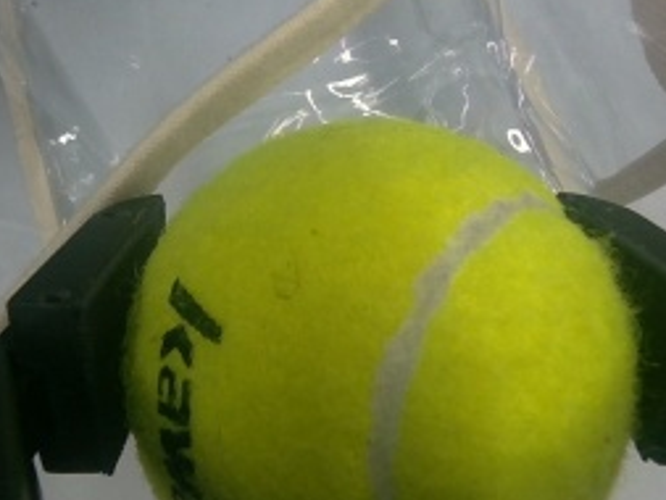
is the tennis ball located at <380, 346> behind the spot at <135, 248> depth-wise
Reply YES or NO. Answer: NO.
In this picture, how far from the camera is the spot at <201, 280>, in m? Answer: The range from the camera to the spot at <201, 280> is 0.069 m.
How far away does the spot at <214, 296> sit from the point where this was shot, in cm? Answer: The camera sees the spot at <214, 296> at a depth of 6.7 cm.
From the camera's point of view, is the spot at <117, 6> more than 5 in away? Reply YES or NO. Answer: YES.
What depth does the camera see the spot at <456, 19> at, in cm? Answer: The spot at <456, 19> appears at a camera distance of 30.1 cm.
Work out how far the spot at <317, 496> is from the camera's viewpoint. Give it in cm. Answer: Seen from the camera, the spot at <317, 496> lies at a depth of 5.9 cm.
